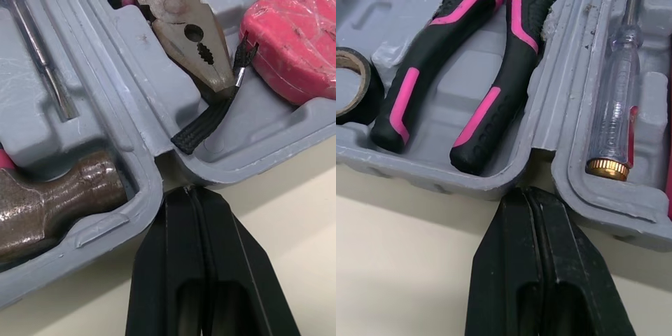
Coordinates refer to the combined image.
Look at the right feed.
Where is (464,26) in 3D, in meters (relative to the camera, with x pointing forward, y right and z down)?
(0.120, -0.017, -0.062)

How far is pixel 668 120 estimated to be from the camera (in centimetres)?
9.9

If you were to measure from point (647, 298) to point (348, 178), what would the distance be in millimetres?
115

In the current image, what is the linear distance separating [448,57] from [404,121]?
4.0 cm

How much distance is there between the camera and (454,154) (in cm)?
8.9

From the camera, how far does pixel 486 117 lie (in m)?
0.092

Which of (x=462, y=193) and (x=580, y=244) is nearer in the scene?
(x=580, y=244)

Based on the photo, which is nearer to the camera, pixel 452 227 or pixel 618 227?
pixel 618 227

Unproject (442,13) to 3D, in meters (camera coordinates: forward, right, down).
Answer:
(0.119, -0.027, -0.067)

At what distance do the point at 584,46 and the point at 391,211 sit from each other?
9.3cm

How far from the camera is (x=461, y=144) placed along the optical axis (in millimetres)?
88

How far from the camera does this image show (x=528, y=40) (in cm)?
10.8

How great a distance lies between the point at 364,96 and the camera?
10.6cm

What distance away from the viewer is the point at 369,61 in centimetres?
12.2

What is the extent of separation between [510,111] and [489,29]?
0.194 feet

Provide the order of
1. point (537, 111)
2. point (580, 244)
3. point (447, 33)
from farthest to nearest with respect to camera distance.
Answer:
point (447, 33), point (537, 111), point (580, 244)

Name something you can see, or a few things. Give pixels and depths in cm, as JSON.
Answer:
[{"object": "screwdriver", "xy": [614, 105], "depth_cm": 9.6}, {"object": "tool case", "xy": [452, 178], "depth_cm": 8.2}, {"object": "pliers", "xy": [486, 118], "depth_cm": 9.2}]

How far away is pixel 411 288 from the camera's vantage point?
0.091m
